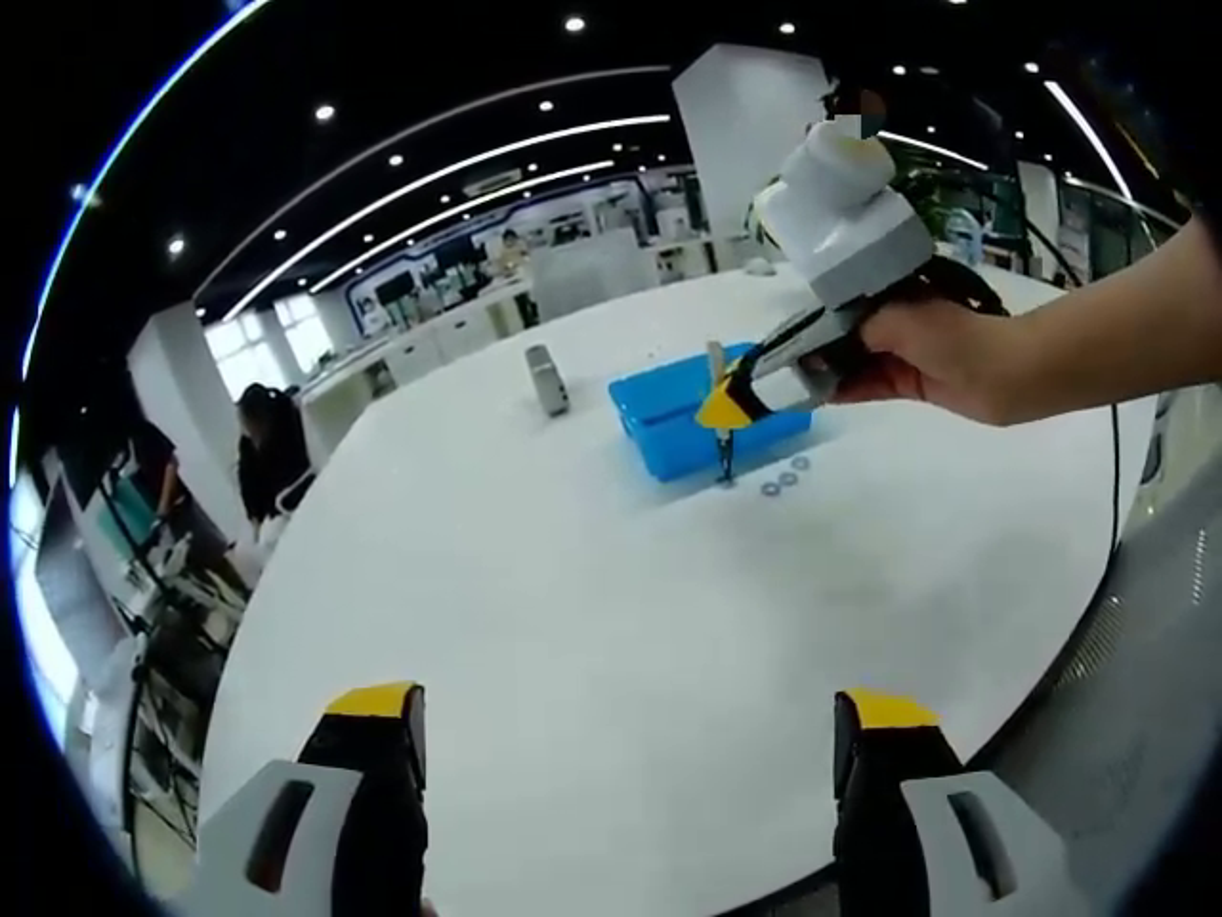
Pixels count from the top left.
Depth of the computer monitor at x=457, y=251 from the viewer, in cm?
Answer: ~412.6 centimeters
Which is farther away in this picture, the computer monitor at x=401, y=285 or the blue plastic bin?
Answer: the computer monitor
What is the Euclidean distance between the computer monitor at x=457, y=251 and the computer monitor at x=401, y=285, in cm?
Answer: ~83.1 centimeters
